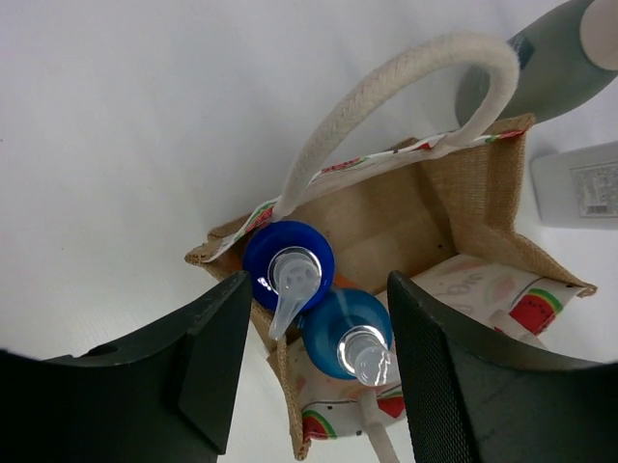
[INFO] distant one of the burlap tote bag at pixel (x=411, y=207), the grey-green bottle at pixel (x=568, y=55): burlap tote bag
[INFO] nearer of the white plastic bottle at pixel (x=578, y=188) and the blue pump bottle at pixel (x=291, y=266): blue pump bottle
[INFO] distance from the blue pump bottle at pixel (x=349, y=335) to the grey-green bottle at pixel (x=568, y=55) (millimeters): 234
